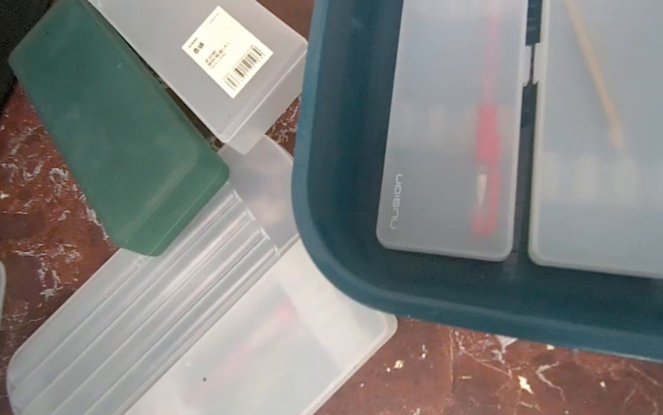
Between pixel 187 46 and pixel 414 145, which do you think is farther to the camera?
pixel 187 46

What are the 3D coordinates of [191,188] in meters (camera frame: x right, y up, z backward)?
(-0.077, 0.010, -0.242)

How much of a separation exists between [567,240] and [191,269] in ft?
0.69

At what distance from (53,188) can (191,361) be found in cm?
17.8

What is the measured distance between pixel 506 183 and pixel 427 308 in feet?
0.27

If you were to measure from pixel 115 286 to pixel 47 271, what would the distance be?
74 millimetres

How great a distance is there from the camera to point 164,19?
274 millimetres

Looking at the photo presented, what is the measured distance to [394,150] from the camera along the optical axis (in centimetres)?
22.2

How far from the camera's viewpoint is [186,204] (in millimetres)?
247

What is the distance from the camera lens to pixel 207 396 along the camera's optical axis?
0.23m

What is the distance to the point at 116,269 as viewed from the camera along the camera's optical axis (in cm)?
27.7

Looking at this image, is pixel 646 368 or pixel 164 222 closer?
pixel 646 368

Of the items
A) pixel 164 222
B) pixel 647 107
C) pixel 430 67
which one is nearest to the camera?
pixel 647 107

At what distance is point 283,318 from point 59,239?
0.19 metres

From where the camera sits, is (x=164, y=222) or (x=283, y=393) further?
(x=164, y=222)

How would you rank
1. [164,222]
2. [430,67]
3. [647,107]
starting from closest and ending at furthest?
1. [647,107]
2. [430,67]
3. [164,222]

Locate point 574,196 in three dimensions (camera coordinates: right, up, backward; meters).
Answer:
(0.116, 0.005, -0.185)

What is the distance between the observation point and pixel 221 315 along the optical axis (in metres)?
0.25

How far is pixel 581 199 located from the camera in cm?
18.4

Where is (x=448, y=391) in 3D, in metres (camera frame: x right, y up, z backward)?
(0.063, -0.091, -0.215)

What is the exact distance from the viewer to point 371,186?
226 mm

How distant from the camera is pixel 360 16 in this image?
8.61 inches

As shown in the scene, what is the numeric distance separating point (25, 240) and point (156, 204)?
0.15 metres
